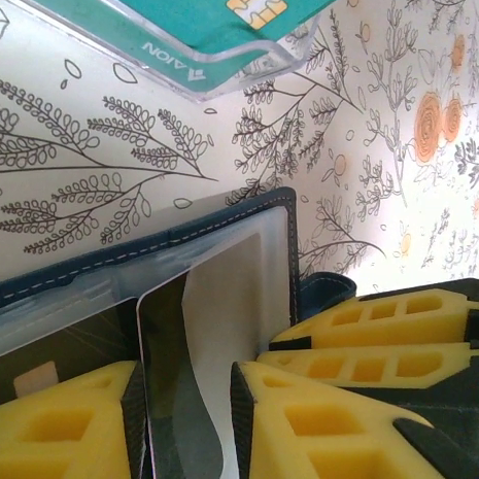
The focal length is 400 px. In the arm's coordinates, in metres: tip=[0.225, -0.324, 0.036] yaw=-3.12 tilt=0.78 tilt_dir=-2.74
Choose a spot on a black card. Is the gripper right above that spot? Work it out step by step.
Black card: at (4, 387)
Going straight down, the gripper lands at: (154, 359)
Error right in the picture ≈ -0.037 m
Error up in the picture ≈ 0.007 m (measured in the arm's xy plane; from this camera angle, the point appears below the landing spot)
Picture right, in the arm's axes = (cos(yaw), sin(yaw)) = (cos(-3.12), sin(-3.12)) = (-1.000, -0.022)
Picture up, in the arm's axes = (-sin(yaw), cos(yaw)) = (0.022, -1.000)
Move = error right × picture right + error up × picture up = -0.037 × (-1.000, -0.022) + 0.007 × (0.022, -1.000) = (0.037, -0.006) m
Goal = tip + move = (0.225, -0.324) + (0.037, -0.006) = (0.262, -0.330) m
Length of the move = √(0.037² + (-0.006)²) = 0.037 m
Lined up (within 0.02 m)? 0.037 ≥ 0.02, so no
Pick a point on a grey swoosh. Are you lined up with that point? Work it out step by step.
Grey swoosh: at (204, 326)
Going straight down, the gripper lands at: (154, 359)
Error right in the picture ≈ 0.020 m
Error up in the picture ≈ 0.003 m
Picture right, in the arm's axes = (cos(yaw), sin(yaw)) = (cos(-3.12), sin(-3.12)) = (-1.000, -0.022)
Picture up, in the arm's axes = (-sin(yaw), cos(yaw)) = (0.022, -1.000)
Move = error right × picture right + error up × picture up = 0.020 × (-1.000, -0.022) + 0.003 × (0.022, -1.000) = (-0.020, -0.003) m
Goal = tip + move = (0.225, -0.324) + (-0.020, -0.003) = (0.205, -0.327) m
Length of the move = √((-0.020)² + (-0.003)²) = 0.02022 m
Lined up (within 0.02 m)? 0.02022 ≥ 0.02, so no
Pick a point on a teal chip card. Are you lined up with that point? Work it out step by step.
Teal chip card: at (209, 27)
Going straight down, the gripper lands at: (154, 359)
Error right in the picture ≈ 0.009 m
Error up in the picture ≈ 0.078 m
Picture right, in the arm's axes = (cos(yaw), sin(yaw)) = (cos(-3.12), sin(-3.12)) = (-1.000, -0.022)
Picture up, in the arm's axes = (-sin(yaw), cos(yaw)) = (0.022, -1.000)
Move = error right × picture right + error up × picture up = 0.009 × (-1.000, -0.022) + 0.078 × (0.022, -1.000) = (-0.007, -0.078) m
Goal = tip + move = (0.225, -0.324) + (-0.007, -0.078) = (0.218, -0.402) m
Length of the move = √((-0.007)² + (-0.078)²) = 0.078 m
Lined up (within 0.02 m)? 0.078 ≥ 0.02, so no
